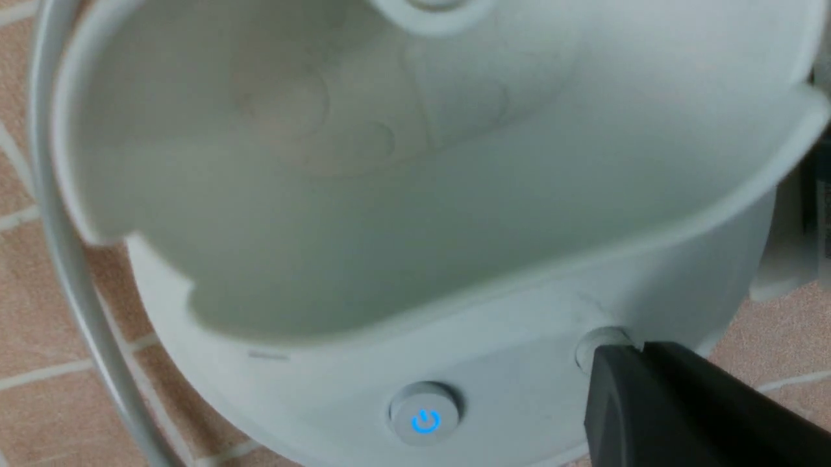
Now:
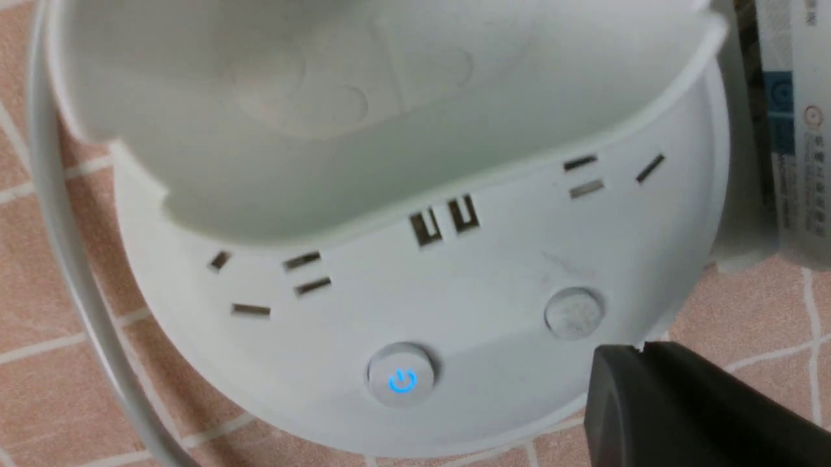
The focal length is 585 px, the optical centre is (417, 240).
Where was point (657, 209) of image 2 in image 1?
[698, 245]
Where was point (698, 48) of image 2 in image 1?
[789, 134]
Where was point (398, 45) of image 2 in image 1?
[428, 76]
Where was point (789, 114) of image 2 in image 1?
out of view
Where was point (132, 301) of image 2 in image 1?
[142, 326]
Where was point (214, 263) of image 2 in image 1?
hidden
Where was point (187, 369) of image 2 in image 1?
[200, 394]
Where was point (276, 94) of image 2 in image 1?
[296, 128]
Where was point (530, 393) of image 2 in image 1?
[555, 430]
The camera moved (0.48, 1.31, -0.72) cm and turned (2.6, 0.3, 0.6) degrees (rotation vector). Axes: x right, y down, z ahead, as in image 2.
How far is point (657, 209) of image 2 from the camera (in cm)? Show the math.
Same point in image 1: (698, 245)
Lens distortion: small
Without the rotation = (698, 245) rotated by (-2.6, -0.3, -0.6) degrees = (695, 269)
Shift in y = 269 - 209 = 60 px
Pixels from centre = 269 - 240 = 29 px
Depth = (focal length * move down - pixels from centre * move ahead) / shift = (585 * 1.31 - 29 * (-0.72)) / 60 = (766.35 - (-20.88)) / 60 = 787.23 / 60 = 13.1 cm
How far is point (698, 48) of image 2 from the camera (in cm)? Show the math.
Same point in image 1: (789, 134)
Lens distortion: small
Without the rotation = (789, 134) rotated by (-2.6, -0.3, -0.6) degrees = (781, 158)
Shift in y = 158 - 48 = 110 px
Pixels from centre = 158 - 240 = -82 px
Depth = (focal length * move down - pixels from centre * move ahead) / shift = (585 * 1.31 - (-82) * (-0.72)) / 110 = (766.35 - 59.04) / 110 = 707.31 / 110 = 6.4 cm
